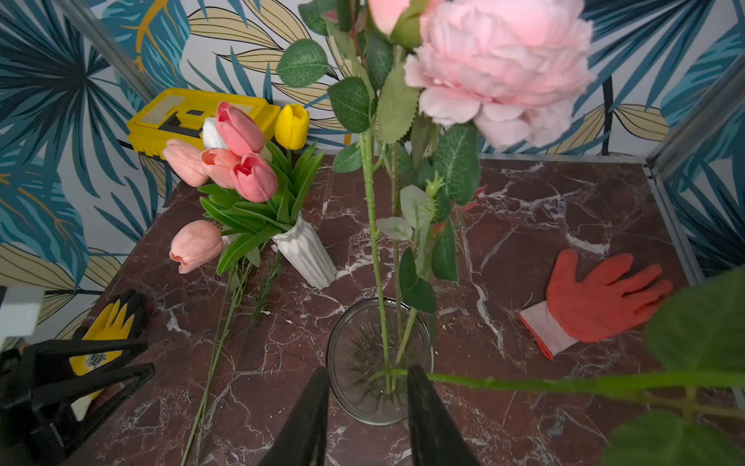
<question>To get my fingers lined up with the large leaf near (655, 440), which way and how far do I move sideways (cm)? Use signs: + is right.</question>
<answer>9.5</answer>
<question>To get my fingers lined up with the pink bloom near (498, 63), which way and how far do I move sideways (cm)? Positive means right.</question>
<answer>4.5</answer>
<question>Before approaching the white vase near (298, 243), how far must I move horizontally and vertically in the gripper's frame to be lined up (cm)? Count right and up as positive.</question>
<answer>(-10.2, -10.1)</answer>
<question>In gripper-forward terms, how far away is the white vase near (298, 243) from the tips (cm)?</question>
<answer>27.2</answer>
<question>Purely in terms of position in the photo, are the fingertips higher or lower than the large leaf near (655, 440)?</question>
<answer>higher</answer>
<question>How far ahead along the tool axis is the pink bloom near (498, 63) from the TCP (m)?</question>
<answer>0.044</answer>
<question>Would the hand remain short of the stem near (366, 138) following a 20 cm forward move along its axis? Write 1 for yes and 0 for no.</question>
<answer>0</answer>
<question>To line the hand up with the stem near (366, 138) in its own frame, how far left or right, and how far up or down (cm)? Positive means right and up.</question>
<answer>(-0.2, 5.8)</answer>
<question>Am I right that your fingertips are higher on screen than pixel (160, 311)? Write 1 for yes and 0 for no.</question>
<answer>0</answer>
